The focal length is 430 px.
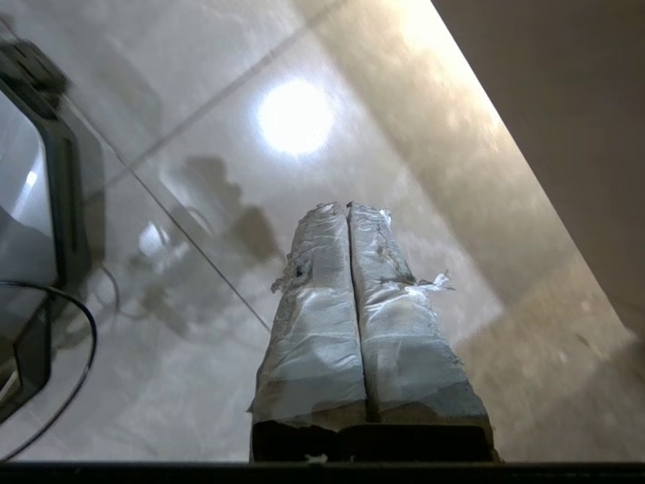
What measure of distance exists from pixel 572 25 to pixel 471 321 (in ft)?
1.747

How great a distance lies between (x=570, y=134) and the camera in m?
0.392

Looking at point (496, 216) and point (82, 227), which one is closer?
point (82, 227)

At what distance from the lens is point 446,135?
68.0cm

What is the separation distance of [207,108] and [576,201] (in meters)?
0.482

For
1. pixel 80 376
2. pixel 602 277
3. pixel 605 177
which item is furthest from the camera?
pixel 80 376

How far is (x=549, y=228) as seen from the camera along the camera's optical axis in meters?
0.740

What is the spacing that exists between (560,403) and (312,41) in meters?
0.588

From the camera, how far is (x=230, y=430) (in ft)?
2.435

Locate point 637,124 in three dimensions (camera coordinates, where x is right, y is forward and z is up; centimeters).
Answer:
(22.5, 31.6, 8.4)

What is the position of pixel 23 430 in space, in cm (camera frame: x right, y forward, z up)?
(-49.6, 69.8, -31.3)

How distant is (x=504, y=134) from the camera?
694mm

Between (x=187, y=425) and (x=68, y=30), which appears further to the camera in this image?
(x=187, y=425)

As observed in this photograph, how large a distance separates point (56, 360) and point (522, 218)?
795 millimetres

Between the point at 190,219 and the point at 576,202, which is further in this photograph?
the point at 190,219

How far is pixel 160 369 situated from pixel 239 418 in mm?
159

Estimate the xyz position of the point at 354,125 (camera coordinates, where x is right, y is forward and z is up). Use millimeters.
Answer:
(47, 654, 175)

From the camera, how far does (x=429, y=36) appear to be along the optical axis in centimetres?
64.2

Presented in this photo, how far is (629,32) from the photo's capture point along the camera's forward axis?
0.270m

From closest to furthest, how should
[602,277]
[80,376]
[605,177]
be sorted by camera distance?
[605,177], [602,277], [80,376]

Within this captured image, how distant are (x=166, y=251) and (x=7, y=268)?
0.258 meters

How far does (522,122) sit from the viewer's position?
448mm

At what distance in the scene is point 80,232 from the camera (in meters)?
0.478
